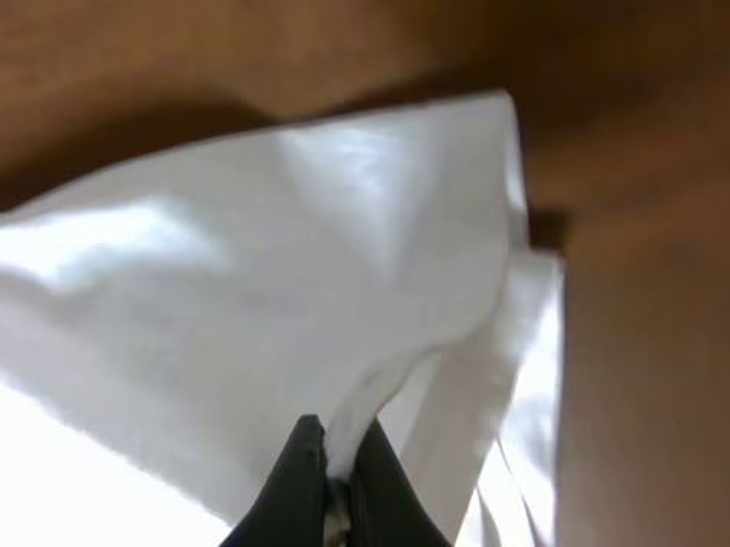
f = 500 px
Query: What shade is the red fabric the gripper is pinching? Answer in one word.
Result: White
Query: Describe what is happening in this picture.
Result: A dark two-fingered gripper is pinching a fold of shiny white, cloth-like material. The material is spread over a brown surface that looks like wood. The picture is a little blurry, with bright light reflecting off the material.
Query: What's the depth to the spot at <376, 29>?
Result: 131 mm
Query: what is distance of the point at <207, 289> to the camera
Result: 177 mm
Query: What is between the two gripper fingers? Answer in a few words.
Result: A fold of white material
Query: Report the depth value at the spot at <233, 96>.
Result: 146 mm
